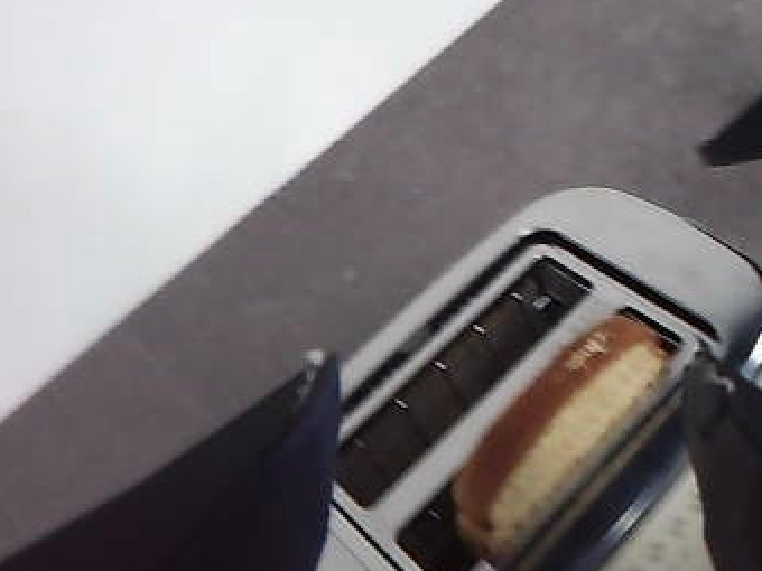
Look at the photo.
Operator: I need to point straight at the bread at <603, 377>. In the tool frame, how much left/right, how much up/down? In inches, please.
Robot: 1.4 in to the right, 5.8 in down
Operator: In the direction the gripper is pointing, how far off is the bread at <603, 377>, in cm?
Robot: 25.4 cm
